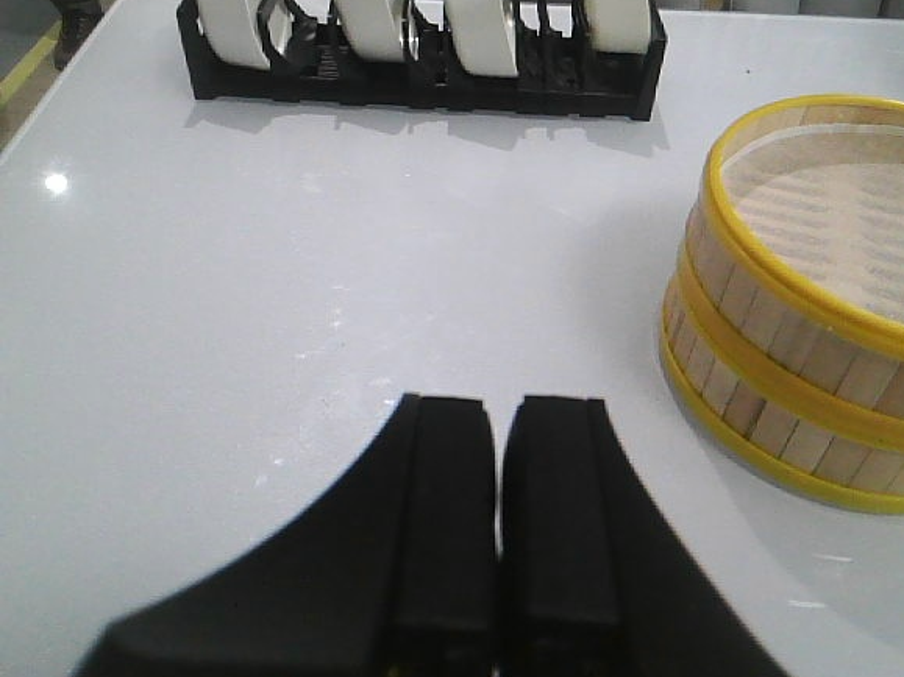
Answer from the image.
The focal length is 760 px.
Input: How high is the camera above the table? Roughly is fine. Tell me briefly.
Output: The camera is at 37 centimetres.
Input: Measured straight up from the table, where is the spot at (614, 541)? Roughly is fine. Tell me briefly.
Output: Its height is 29 centimetres.
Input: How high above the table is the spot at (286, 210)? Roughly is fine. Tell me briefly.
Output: Its height is 0 centimetres.
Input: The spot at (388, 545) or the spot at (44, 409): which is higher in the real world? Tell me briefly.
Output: The spot at (388, 545) is higher.
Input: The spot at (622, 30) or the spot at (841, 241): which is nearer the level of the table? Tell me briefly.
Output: It's the spot at (622, 30).
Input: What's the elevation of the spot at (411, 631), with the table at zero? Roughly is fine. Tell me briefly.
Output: Its height is 29 centimetres.
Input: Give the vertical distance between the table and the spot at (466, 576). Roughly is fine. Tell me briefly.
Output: Its height is 29 centimetres.
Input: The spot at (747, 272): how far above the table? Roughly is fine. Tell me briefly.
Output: It's 12 centimetres up.
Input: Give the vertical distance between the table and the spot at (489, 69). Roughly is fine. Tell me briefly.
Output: Its height is 4 centimetres.
